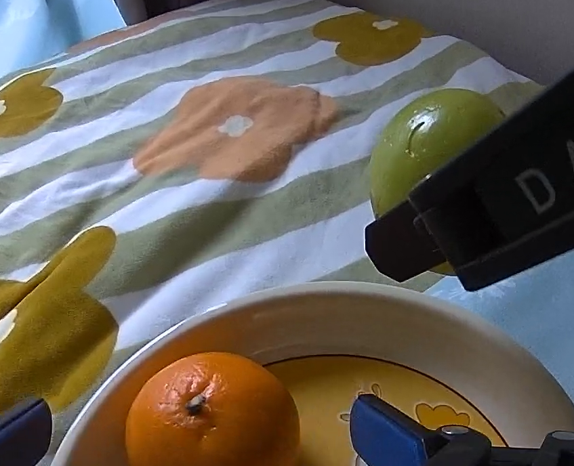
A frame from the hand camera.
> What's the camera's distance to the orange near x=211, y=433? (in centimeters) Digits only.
14.3
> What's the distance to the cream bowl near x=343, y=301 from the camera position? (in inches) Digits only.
8.0
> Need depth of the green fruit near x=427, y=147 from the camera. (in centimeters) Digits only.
13.3
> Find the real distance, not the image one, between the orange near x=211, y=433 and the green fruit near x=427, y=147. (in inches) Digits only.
4.1
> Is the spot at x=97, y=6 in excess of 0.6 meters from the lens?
Yes.
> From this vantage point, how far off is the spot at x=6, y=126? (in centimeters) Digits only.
75.9
